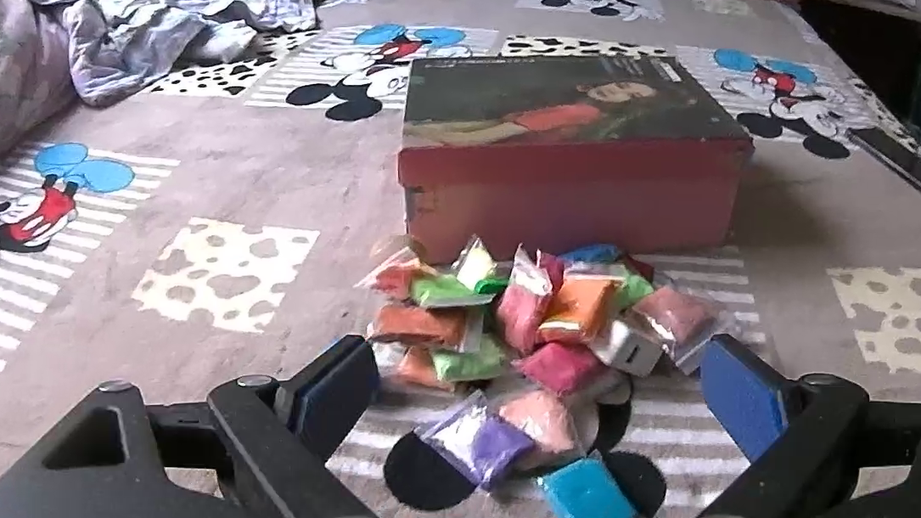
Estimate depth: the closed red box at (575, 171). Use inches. 19 inches
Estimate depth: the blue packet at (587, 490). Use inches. 13 inches
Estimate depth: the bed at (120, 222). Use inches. 21 inches
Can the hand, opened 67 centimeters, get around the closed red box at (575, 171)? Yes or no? yes
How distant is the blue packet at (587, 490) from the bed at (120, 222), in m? 0.50 meters
